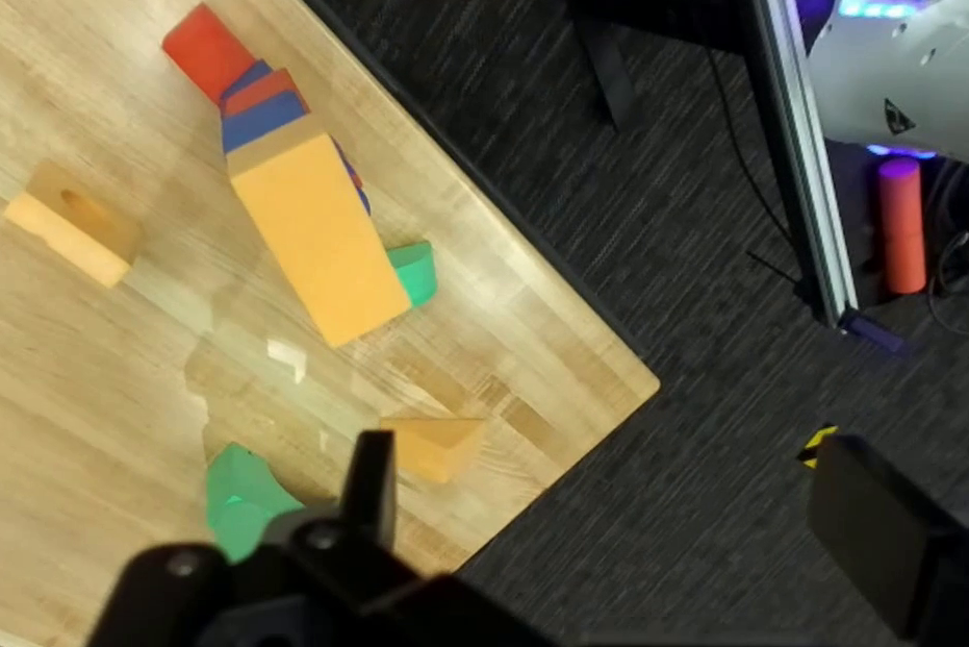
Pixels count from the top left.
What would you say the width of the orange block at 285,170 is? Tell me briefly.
Roughly 3.7 cm.

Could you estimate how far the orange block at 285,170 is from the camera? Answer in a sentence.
It's about 26.6 cm away.

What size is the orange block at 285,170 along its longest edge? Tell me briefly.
Estimated 8.3 cm.

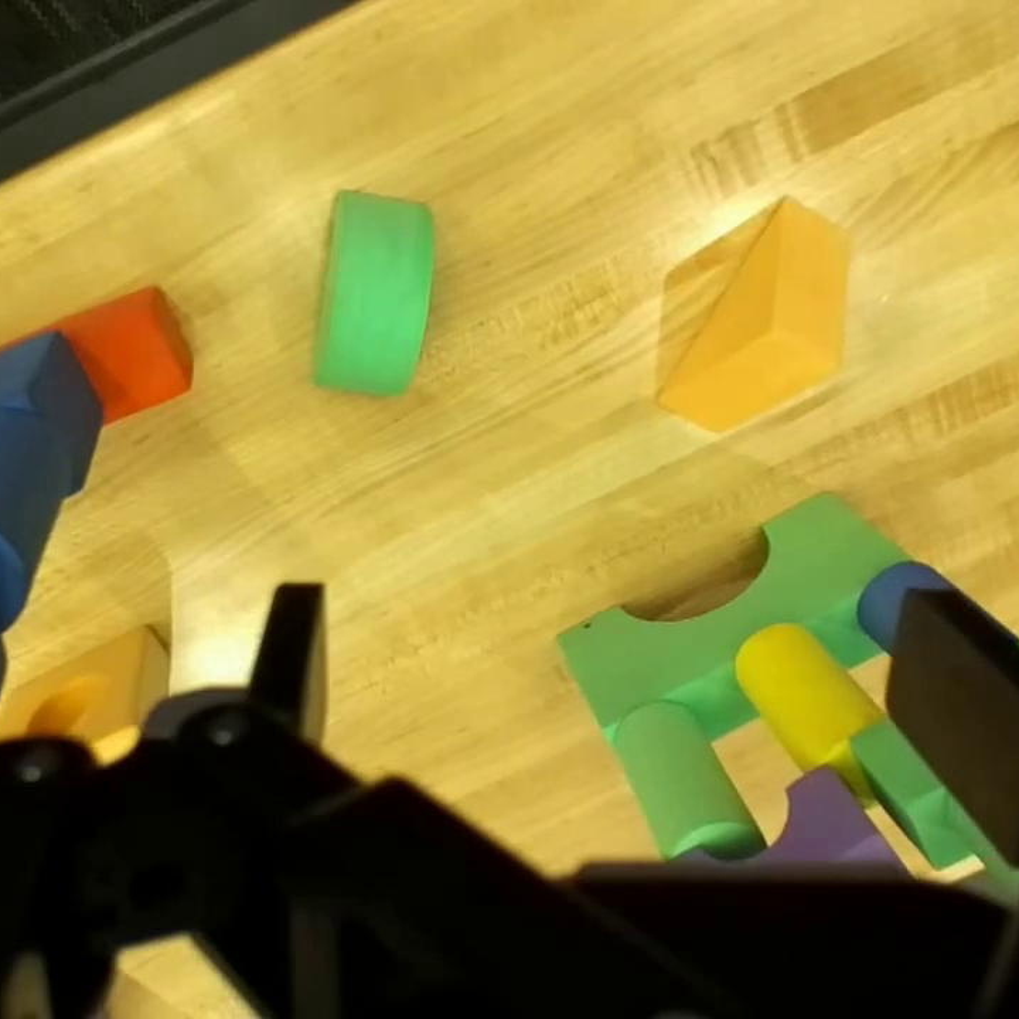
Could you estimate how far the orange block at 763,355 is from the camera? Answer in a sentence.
It's about 42.7 cm away.

